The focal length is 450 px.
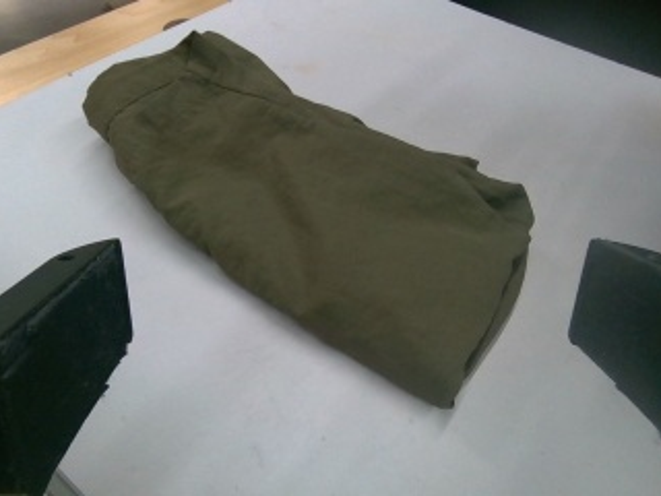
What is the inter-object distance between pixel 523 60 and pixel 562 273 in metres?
0.27

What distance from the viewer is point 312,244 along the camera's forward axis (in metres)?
0.25

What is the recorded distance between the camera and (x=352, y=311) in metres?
0.24

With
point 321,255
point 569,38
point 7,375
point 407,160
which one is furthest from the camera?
point 569,38

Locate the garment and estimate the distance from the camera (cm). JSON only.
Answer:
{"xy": [319, 207], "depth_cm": 26.8}

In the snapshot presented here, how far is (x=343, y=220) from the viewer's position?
0.27 m

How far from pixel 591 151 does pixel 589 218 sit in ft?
0.27

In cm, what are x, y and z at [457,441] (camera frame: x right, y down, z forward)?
(6.3, 9.7, 22.9)

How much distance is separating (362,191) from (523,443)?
16.4cm

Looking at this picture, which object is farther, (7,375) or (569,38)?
(569,38)

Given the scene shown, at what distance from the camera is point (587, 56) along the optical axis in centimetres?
49.4

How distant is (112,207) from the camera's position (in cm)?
28.6

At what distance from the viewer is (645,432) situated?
0.810 ft

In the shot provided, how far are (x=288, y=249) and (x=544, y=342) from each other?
0.16m

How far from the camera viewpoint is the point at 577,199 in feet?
1.16

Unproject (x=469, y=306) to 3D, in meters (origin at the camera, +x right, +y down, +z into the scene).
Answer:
(0.074, 0.031, 0.244)

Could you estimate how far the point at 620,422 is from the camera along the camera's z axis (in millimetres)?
248

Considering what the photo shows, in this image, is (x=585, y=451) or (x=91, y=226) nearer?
(x=585, y=451)
